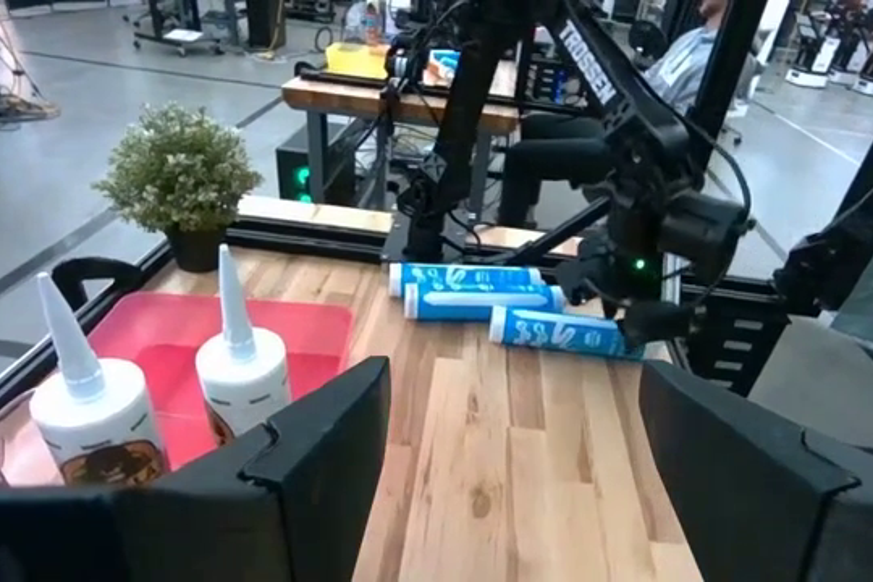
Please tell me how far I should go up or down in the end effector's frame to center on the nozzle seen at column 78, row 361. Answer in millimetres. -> 61 down
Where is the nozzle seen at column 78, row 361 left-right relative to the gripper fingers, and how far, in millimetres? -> 205 to the left
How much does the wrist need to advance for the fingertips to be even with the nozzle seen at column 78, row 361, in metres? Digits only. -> 0.128
